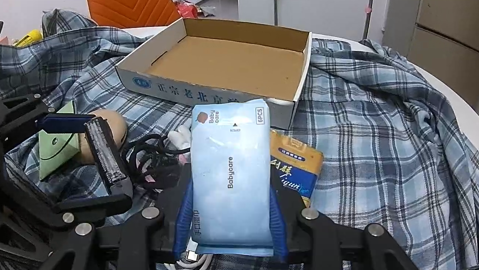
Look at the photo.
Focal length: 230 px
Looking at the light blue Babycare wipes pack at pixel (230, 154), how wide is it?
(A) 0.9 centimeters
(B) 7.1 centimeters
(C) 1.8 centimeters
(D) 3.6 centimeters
(D) 3.6 centimeters
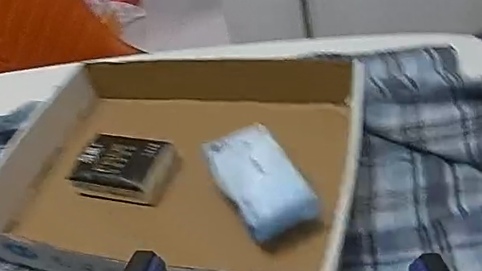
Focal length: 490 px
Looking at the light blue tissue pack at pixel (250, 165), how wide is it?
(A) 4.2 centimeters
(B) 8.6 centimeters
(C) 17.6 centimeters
(A) 4.2 centimeters
